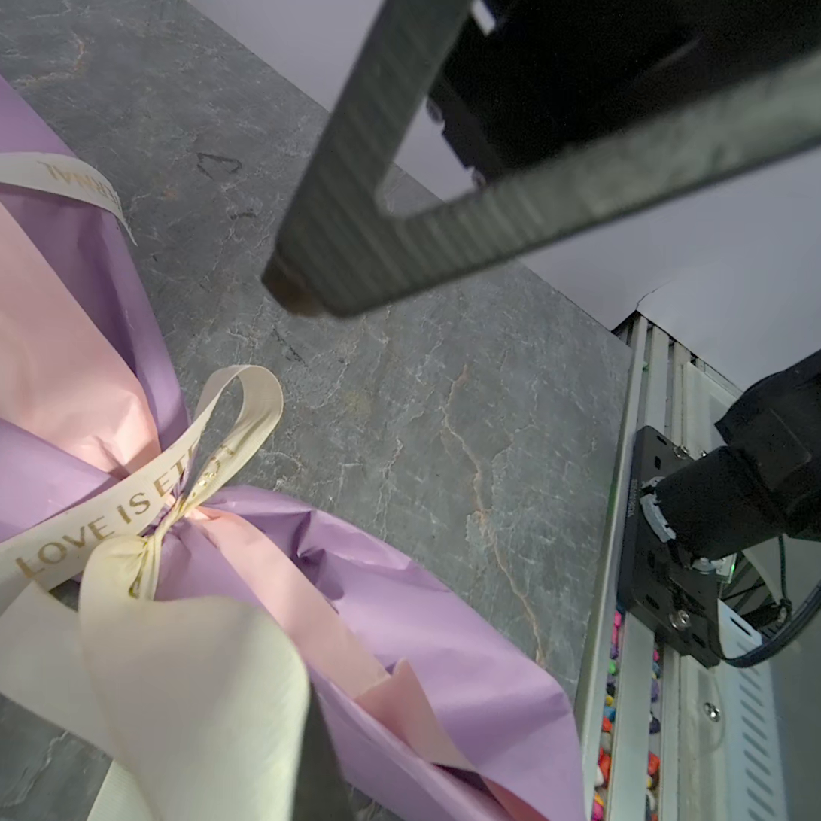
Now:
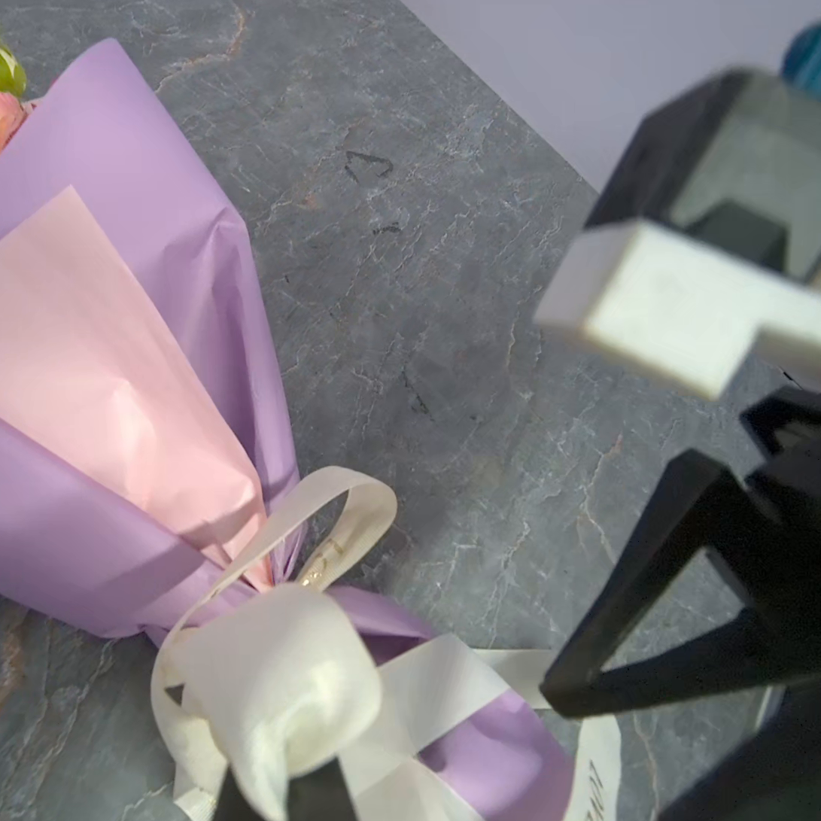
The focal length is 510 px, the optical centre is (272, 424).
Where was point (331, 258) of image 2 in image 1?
[195, 240]
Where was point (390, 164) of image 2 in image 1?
[239, 163]
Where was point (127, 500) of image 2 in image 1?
[14, 424]
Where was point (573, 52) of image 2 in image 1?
hidden
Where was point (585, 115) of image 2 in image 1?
hidden
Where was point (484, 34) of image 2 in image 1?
[306, 60]
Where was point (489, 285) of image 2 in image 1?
hidden
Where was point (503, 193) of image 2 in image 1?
hidden
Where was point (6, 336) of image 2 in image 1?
out of view
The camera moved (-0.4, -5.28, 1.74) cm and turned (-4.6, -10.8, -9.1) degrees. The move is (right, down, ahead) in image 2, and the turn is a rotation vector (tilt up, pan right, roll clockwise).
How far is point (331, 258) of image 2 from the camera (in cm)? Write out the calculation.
Same point in image 1: (195, 240)
Lens distortion: small, but non-square pixels can throw off triangulation
Estimated depth ≈ 34.9 cm
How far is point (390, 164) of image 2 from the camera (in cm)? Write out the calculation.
Same point in image 1: (239, 163)
Lens distortion: small, but non-square pixels can throw off triangulation
Estimated depth ≈ 41.7 cm
